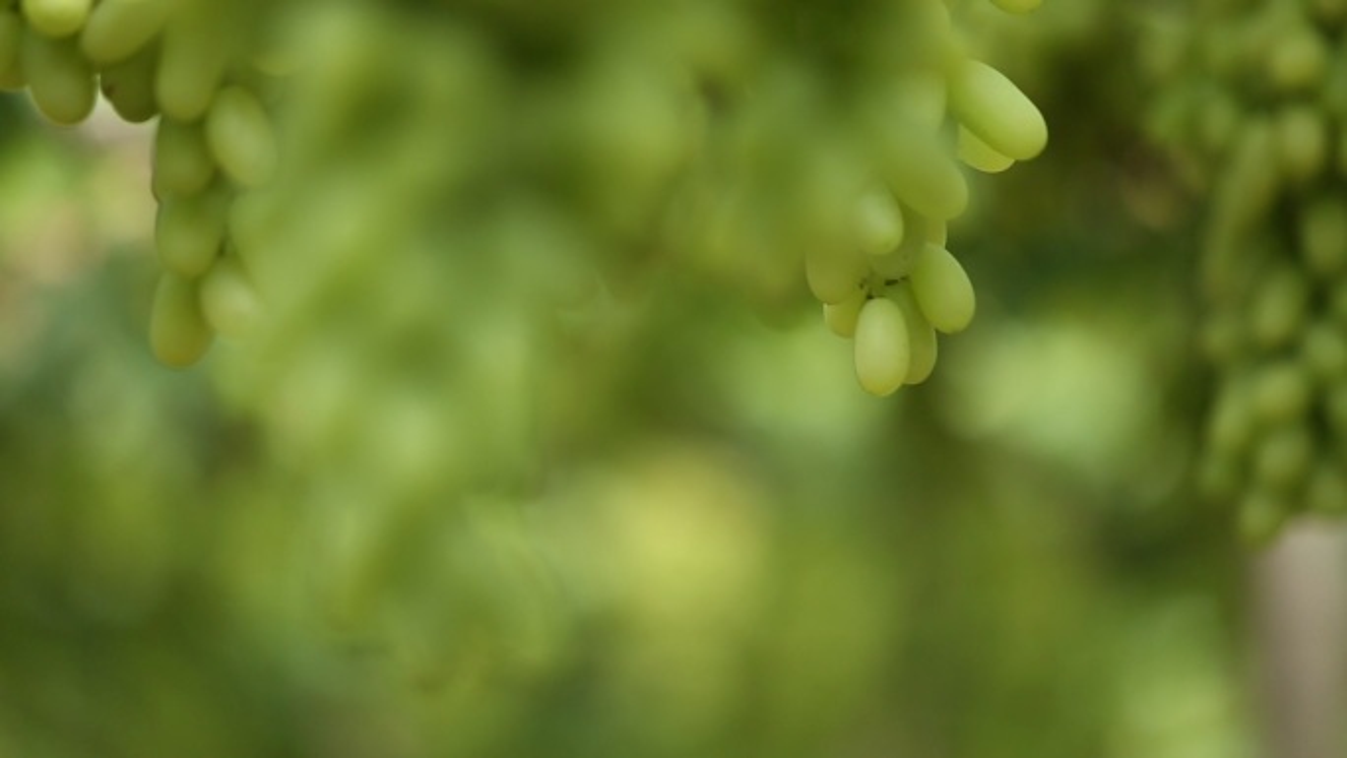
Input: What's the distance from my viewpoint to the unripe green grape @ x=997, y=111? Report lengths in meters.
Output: 0.606 m
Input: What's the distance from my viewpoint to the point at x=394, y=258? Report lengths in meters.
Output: 0.590 m
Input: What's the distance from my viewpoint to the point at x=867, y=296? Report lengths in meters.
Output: 0.613 m
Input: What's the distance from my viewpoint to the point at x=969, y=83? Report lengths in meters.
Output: 0.607 m
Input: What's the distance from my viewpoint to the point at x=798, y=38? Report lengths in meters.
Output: 0.602 m
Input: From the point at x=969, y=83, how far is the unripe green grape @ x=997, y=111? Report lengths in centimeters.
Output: 0.7 cm
